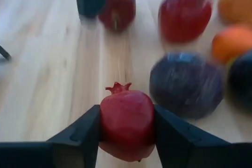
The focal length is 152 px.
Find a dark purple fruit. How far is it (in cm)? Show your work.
Pixel: (187, 84)
Opposite edges: (154, 65), (218, 104)
Apparent size = sqrt((218 - 154)^2 + (104 - 65)^2) = 75 px
Real size ≈ 6.3 cm
Depth = focal length * real size / apparent size = 152 * 6.3 / 75 = 12.8 cm
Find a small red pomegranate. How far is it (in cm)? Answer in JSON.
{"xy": [127, 122], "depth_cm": 8.8}
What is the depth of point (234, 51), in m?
0.16
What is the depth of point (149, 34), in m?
0.23
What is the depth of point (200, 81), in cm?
11.9
